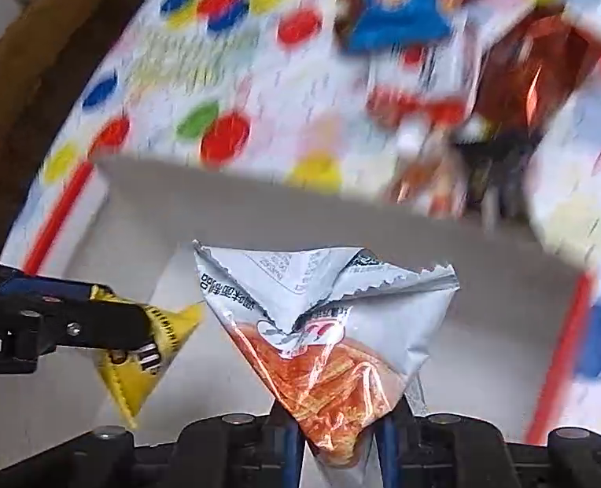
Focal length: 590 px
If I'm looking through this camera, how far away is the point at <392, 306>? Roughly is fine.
approx. 115 millimetres
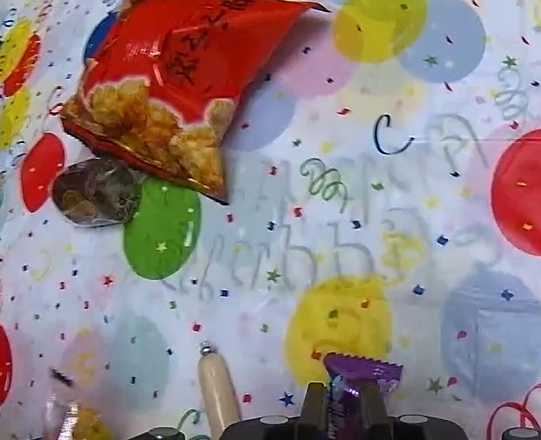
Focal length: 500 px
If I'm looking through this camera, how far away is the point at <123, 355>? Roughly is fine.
approx. 220 millimetres
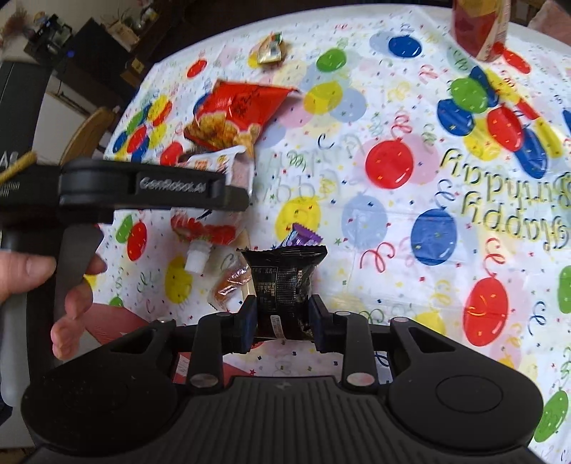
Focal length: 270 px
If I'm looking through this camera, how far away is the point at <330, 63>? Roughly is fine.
approx. 266 millimetres
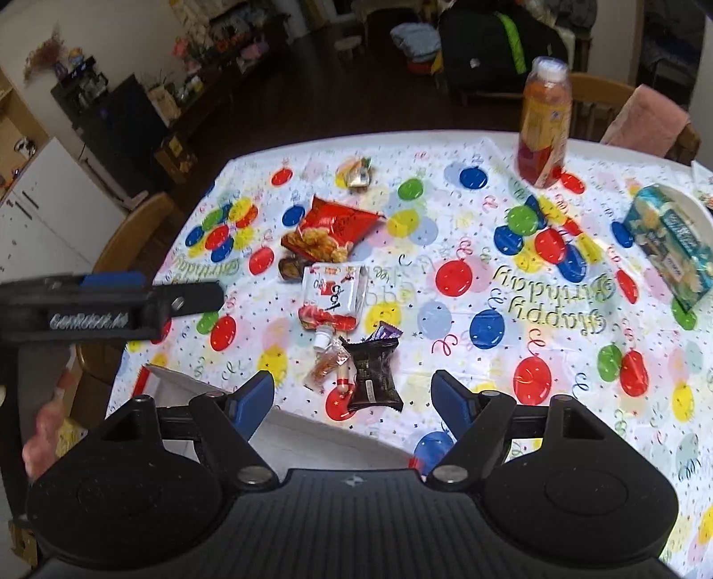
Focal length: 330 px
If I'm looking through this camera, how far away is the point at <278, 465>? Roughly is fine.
approx. 315 millimetres
